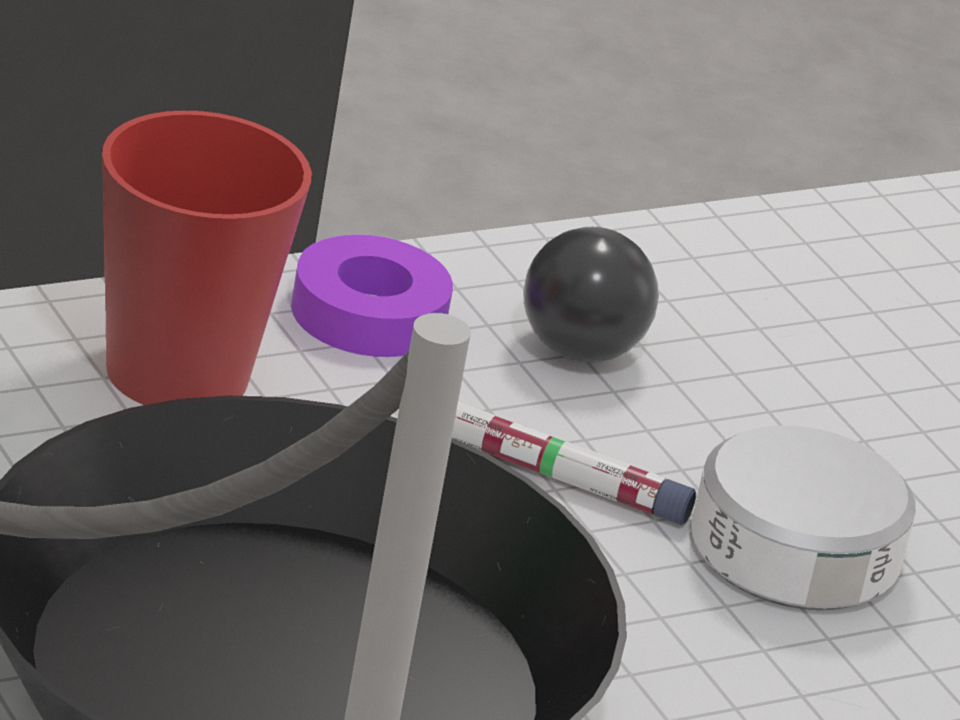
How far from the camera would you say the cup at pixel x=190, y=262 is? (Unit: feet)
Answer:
5.4 feet.
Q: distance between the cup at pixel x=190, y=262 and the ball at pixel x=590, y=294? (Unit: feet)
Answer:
0.6 feet.
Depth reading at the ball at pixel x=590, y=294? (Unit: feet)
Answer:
5.7 feet.
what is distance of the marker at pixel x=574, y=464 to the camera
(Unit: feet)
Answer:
5.5 feet.
